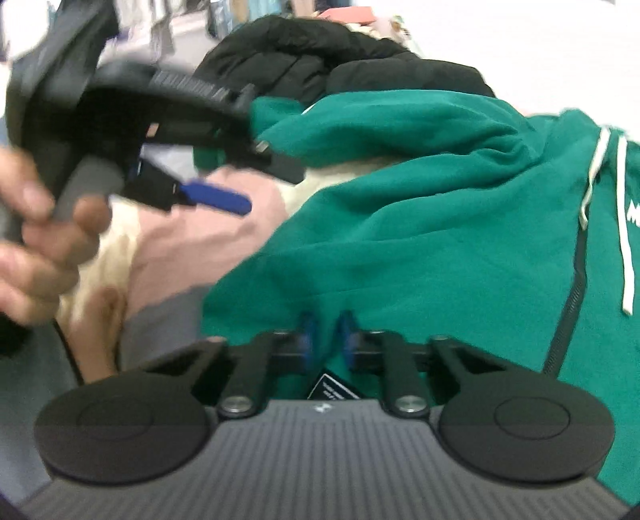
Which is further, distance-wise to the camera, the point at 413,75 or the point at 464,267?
the point at 413,75

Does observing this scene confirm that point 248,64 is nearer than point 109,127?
No

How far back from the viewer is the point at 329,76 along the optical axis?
1.542 ft

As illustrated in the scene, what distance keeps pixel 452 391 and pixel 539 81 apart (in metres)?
1.61

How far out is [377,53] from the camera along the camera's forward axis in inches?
24.01

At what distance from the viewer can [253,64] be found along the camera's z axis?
0.45 meters

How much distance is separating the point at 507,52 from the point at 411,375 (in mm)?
1662

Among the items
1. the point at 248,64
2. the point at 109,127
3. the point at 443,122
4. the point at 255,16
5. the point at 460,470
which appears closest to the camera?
the point at 460,470

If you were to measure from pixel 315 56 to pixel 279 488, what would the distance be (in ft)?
2.21

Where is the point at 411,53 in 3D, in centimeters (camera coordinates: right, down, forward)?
(22.2, -52.1, 63.2)

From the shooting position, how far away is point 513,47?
3.238ft

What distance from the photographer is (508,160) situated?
0.830 ft

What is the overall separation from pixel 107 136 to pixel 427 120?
26.9 centimetres

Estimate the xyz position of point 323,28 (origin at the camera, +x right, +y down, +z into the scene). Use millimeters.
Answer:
(-6, -504, 532)

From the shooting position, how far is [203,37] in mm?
1332

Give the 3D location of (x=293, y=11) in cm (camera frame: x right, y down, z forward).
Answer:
(-16.3, -121.4, 113.1)

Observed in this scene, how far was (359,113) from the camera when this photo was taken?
27.6cm

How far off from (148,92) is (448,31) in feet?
5.79

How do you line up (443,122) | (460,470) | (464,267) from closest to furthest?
(460,470), (464,267), (443,122)

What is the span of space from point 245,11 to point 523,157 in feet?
4.69

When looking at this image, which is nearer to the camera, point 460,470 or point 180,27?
point 460,470

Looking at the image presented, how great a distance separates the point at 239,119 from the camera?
5.57 inches

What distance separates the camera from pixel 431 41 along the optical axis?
1.33 meters
